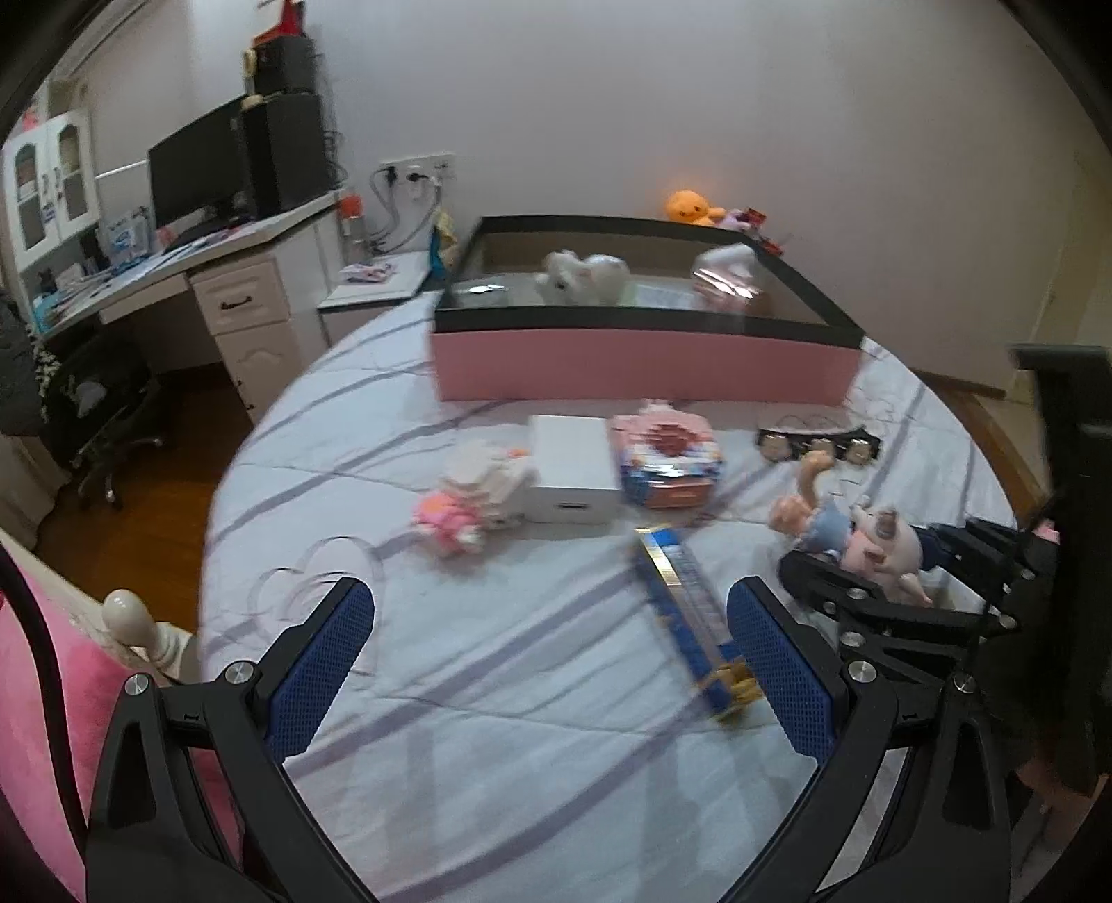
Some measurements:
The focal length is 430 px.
Hey, how wide's the white box? Answer in a sentence.
Measured across, the white box comes to 3.5 centimeters.

Where along the depth axis is the pink block house, counting from the camera? Answer in a sentence.
From where the picture was taken, the pink block house is about 18.4 centimeters away.

Quick one: the white box or the desk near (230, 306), which is farther out from the camera? Answer in a sentence.
Between the desk and the white box, the more distant from the lens is the desk.

